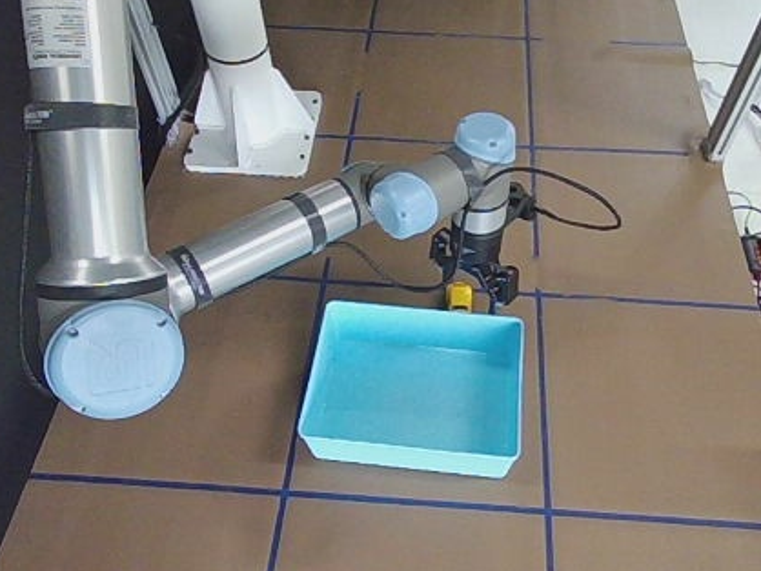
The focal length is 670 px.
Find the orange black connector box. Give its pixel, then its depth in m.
(760, 250), 1.383 m
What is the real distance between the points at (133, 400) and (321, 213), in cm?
34.5
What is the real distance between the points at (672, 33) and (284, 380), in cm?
133.1
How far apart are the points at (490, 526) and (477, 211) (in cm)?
46.5
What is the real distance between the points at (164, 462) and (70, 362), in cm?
51.6
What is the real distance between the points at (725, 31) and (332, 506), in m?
1.72
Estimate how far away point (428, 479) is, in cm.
103.4
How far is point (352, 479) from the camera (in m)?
1.03
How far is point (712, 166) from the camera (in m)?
1.42
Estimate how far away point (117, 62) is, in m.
0.59
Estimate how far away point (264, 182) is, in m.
1.40
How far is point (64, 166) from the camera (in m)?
0.58
